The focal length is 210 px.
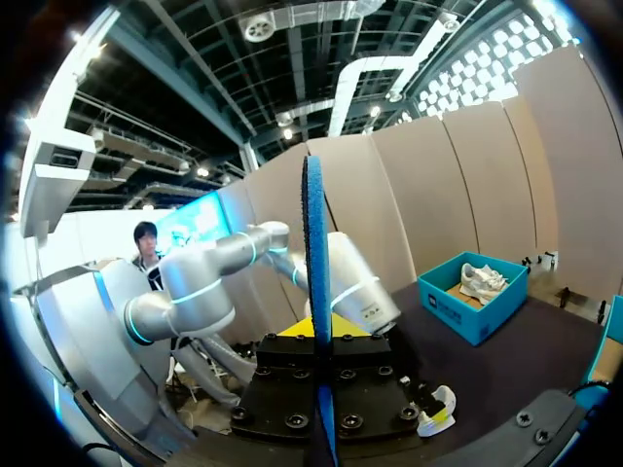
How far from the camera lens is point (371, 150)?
185.9cm

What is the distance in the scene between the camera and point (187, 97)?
2587mm

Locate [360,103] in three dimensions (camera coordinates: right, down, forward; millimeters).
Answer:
(1054, -4053, 5079)

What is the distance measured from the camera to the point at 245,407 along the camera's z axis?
0.048 m

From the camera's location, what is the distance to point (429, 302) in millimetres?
713

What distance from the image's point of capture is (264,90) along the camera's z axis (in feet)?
12.940

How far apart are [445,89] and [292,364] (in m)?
5.961

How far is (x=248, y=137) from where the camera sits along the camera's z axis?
5471mm

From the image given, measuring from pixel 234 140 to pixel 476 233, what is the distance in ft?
19.094

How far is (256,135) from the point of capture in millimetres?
5569

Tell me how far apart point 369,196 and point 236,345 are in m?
2.411

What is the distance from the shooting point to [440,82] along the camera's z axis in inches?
135.99

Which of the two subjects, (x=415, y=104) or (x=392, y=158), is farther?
(x=415, y=104)

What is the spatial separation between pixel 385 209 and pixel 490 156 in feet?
4.136

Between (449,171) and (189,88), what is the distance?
15.142 feet

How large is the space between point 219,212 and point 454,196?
91.25 inches

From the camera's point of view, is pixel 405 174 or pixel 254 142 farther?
pixel 254 142

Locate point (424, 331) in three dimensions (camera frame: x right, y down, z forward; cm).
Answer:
(36.6, 33.8, 63.5)

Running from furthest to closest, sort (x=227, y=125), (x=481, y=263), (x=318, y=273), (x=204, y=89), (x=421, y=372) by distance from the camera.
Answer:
(x=227, y=125) > (x=204, y=89) > (x=481, y=263) > (x=421, y=372) > (x=318, y=273)

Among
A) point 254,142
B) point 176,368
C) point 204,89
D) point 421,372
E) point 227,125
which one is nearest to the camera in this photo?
point 421,372

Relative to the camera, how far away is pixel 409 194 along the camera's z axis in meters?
1.907

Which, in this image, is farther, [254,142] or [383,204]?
[254,142]

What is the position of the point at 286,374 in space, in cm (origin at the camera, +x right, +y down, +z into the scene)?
(-1.5, 5.3, 6.7)
